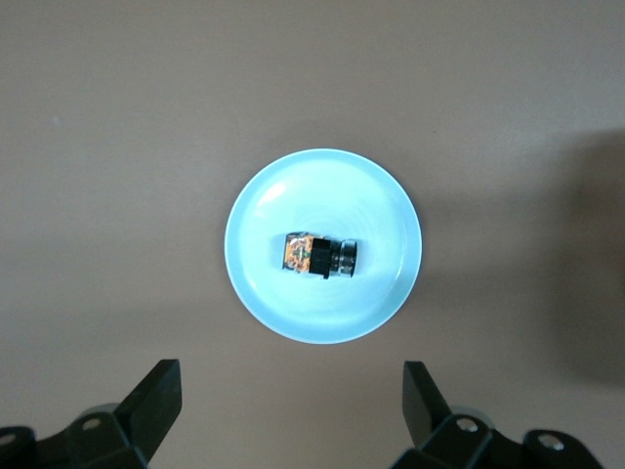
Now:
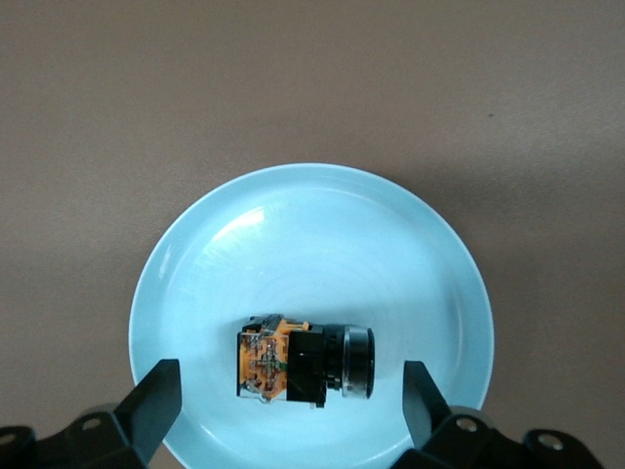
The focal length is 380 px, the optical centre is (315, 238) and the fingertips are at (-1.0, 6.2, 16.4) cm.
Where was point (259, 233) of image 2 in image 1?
[299, 186]
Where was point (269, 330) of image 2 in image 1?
[302, 236]
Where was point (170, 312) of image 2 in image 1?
[248, 226]
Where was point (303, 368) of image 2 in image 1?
[319, 257]
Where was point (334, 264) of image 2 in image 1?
[339, 206]
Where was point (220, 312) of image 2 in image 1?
[274, 228]
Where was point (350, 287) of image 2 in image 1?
[347, 219]
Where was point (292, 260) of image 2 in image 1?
[316, 202]
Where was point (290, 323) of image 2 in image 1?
[313, 235]
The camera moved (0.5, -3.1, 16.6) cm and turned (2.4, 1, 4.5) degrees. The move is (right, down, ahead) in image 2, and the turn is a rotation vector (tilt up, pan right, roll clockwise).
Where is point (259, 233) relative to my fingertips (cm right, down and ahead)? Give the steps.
Same point in image 1: (299, 186)
Lens distortion: small
Without the rotation = (299, 186) rotated by (-2.4, -1, -4.5) degrees = (289, 204)
Parallax in x = 289 - 259 = 30 px
Pixels from centre = 289 - 315 = -26 px
Depth = (focal length * move right - pixels from centre * move ahead) / parallax = (380 * 0.5 - (-26) * 16.6) / 30 = (190 - (-431.6)) / 30 = 621.6 / 30 = 20.7 cm
Right of the camera = (x - centre x) * depth / focal length = (259 - 315) * 20.7 / 380 = -3.1 cm
Down from the camera = (y - centre y) * depth / focal length = (233 - 238) * 20.7 / 380 = -0.3 cm
From the fingertips = (right, down, depth) - fingertips = (-3.1, -0.3, 20.7) - (-1.0, 6.2, 16.4) = (-2.1, -6.5, 4.3) cm
Is that point where the fingertips would close? no
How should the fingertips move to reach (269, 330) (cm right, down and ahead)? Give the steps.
Same point in image 1: (302, 236)
Lens distortion: small
Without the rotation = (302, 236) rotated by (-2.4, -1, -4.5) degrees = (296, 253)
Parallax in y = 253 - 330 = -77 px
Pixels from centre = 253 - 238 = 15 px
Depth = (focal length * move down - pixels from centre * move ahead) / parallax = (380 * (-3.1) - 15 * 16.6) / (-77) = (-1178 - 249) / (-77) = -1427 / (-77) = 18.5 cm
Right of the camera = (x - centre x) * depth / focal length = (269 - 315) * 18.5 / 380 = -2.2 cm
Down from the camera = (y - centre y) * depth / focal length = (330 - 238) * 18.5 / 380 = 4.5 cm
From the fingertips = (right, down, depth) - fingertips = (-2.2, 4.5, 18.5) - (-1.0, 6.2, 16.4) = (-1.2, -1.7, 2.1) cm
Is that point where the fingertips would close? no
